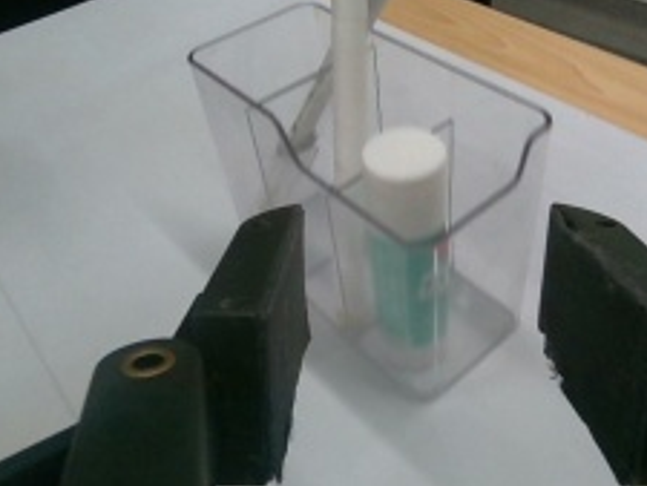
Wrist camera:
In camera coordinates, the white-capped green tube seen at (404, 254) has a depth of 0.180 m.
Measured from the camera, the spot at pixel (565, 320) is 0.091 m away.
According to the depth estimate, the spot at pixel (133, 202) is 0.341 m from the camera.
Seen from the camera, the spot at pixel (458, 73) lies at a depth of 0.207 m.
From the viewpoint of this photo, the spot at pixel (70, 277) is 0.309 m away.
